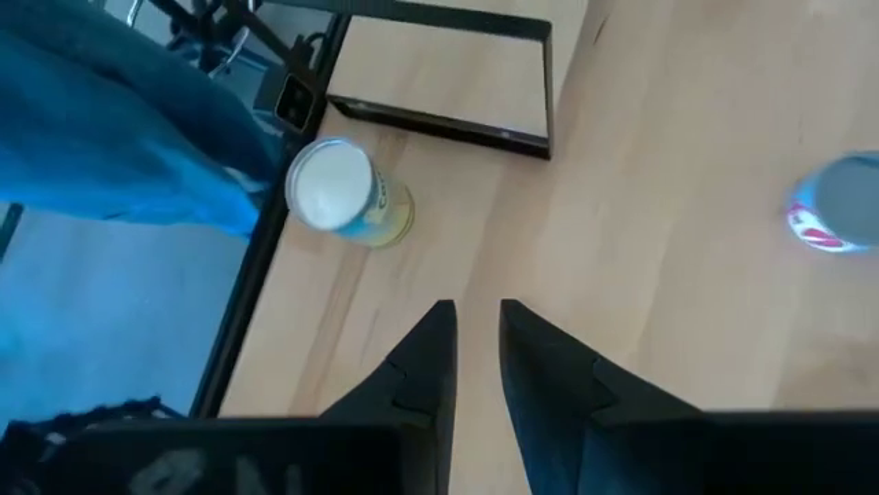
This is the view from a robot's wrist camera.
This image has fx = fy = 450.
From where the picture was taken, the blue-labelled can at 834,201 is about 11.6 in away.
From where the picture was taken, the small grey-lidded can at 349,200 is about 12.2 in away.
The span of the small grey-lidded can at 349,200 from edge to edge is 2.3 in.
